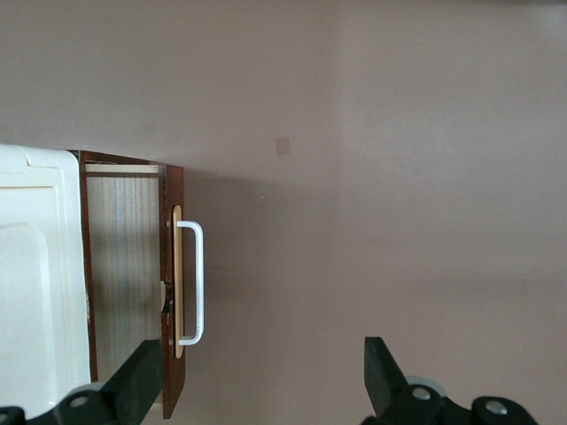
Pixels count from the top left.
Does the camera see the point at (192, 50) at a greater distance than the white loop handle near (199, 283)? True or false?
true
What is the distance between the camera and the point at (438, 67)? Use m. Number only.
0.581
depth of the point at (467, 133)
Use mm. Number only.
596
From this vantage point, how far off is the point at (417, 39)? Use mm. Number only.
575
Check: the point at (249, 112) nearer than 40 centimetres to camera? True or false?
false
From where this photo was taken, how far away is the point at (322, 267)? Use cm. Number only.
62.2
